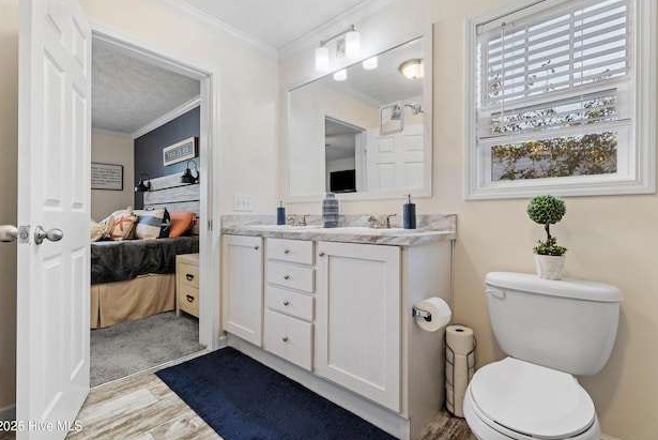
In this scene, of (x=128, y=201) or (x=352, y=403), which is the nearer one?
(x=352, y=403)

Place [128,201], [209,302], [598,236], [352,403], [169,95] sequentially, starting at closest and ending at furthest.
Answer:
[598,236] → [352,403] → [209,302] → [169,95] → [128,201]

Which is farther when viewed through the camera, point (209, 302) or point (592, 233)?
point (209, 302)

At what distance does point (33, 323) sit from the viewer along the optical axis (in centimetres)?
101

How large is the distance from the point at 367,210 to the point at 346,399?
42.5 inches

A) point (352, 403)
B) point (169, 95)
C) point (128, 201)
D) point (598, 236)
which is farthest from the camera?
point (128, 201)

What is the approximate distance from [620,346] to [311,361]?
4.31 ft

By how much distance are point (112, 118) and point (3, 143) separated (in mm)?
3498

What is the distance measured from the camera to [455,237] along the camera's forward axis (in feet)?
5.42

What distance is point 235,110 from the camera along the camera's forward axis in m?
2.31

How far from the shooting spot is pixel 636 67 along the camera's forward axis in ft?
4.06

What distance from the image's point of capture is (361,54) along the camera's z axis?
2054 millimetres

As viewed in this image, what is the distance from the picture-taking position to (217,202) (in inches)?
86.4

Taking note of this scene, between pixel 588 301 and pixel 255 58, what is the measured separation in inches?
99.0

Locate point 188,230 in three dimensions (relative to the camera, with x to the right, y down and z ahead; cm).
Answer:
(-155, 12, 351)

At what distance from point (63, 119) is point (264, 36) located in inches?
62.3

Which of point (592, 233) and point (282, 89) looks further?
point (282, 89)

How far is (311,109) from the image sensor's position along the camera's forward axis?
2.39 meters

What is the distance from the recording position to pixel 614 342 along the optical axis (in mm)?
1229

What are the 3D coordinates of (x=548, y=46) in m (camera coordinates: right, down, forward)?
(1.00, -0.79, 1.45)

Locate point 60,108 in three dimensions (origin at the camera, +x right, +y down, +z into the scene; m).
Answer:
(-1.05, -0.43, 1.23)

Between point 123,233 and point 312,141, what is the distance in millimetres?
2226

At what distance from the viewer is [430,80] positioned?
5.67 ft
